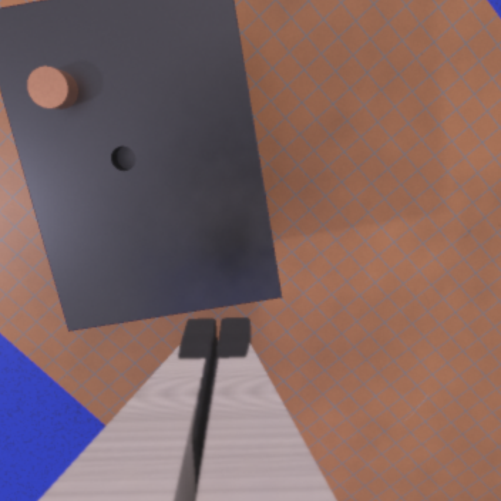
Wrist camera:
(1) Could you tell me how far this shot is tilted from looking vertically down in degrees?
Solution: 17
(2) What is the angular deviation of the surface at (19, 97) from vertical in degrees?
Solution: 90
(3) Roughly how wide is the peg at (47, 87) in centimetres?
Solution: 1
